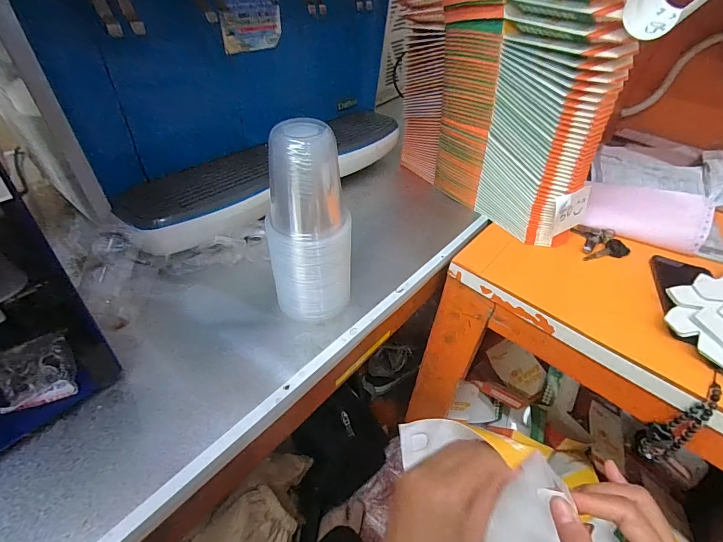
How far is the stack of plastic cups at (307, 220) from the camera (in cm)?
38.8
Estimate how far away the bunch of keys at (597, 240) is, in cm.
56.8
